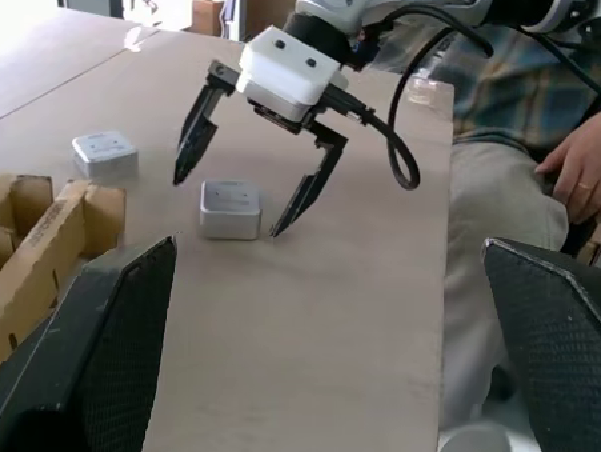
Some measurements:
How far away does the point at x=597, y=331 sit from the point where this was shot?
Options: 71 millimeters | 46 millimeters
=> 71 millimeters
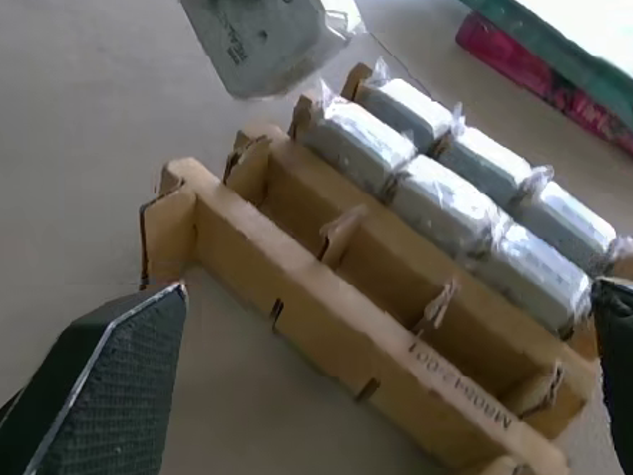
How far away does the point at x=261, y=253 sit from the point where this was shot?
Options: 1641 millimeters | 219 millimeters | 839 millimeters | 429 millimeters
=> 219 millimeters
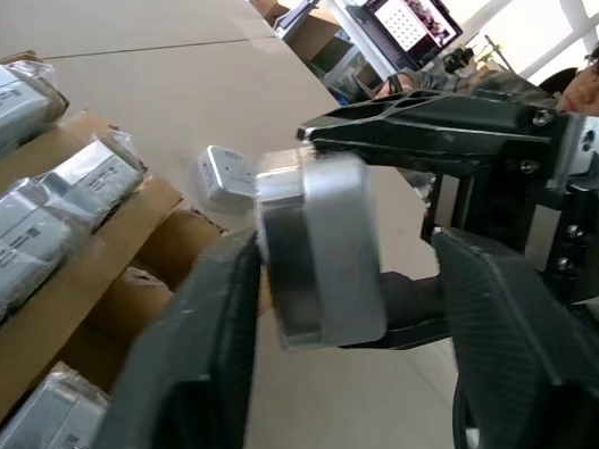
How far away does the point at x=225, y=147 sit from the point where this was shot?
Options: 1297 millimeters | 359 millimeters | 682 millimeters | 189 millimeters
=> 359 millimeters
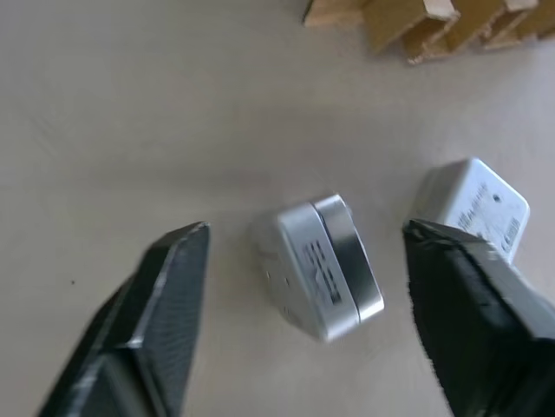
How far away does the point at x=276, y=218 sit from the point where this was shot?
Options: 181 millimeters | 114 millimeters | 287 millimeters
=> 114 millimeters
